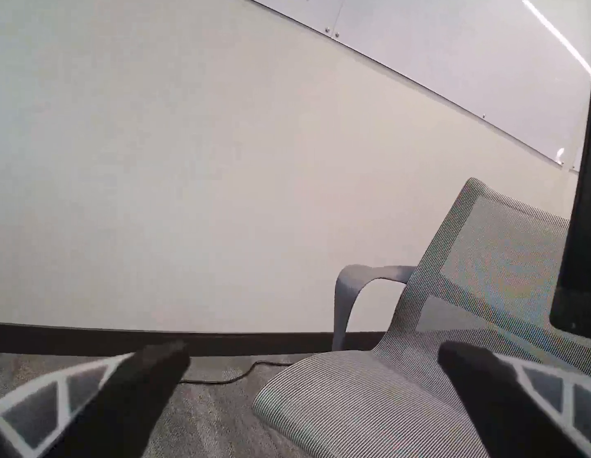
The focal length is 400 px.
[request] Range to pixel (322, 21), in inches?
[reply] 51 in.
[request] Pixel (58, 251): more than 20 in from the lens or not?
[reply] Yes.
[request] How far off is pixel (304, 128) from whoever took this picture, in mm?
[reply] 1397 mm.
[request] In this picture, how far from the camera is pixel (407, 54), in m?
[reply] 1.47 m.
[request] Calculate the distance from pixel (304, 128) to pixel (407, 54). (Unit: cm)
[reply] 50 cm.
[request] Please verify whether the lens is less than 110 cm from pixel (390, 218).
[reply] No.
